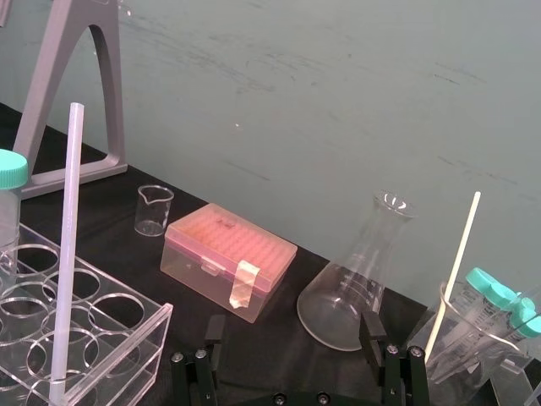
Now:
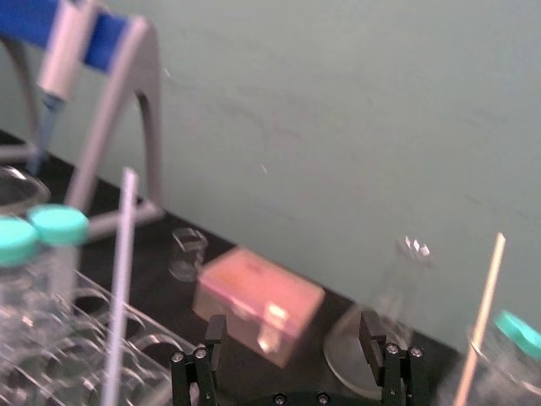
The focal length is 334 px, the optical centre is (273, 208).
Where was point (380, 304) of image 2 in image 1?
[354, 262]
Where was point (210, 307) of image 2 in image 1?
[176, 264]
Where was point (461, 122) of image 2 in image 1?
[440, 79]
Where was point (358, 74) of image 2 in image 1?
[338, 23]
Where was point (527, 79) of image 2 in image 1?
[510, 35]
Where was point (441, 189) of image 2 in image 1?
[416, 150]
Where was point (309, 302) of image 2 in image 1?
[282, 258]
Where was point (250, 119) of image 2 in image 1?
[222, 70]
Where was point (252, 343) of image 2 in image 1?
[220, 299]
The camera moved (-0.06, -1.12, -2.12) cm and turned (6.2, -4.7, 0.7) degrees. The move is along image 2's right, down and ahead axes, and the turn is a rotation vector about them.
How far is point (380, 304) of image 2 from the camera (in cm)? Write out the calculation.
Same point in image 1: (354, 262)
Lens distortion: small
With the camera's turn undone = (354, 262) rotated by (-6.2, 4.7, -0.7) degrees = (387, 300)
Parallax in x = 387 − 380 = 7 px, too small to triangulate
Depth ≈ 31.6 cm
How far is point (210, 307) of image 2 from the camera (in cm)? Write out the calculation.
Same point in image 1: (176, 264)
Lens distortion: small
With the camera's turn undone = (176, 264) rotated by (-6.2, 4.7, -0.7) degrees = (204, 302)
Parallax in x = 204 − 210 = -6 px, too small to triangulate
Depth ≈ 35.0 cm
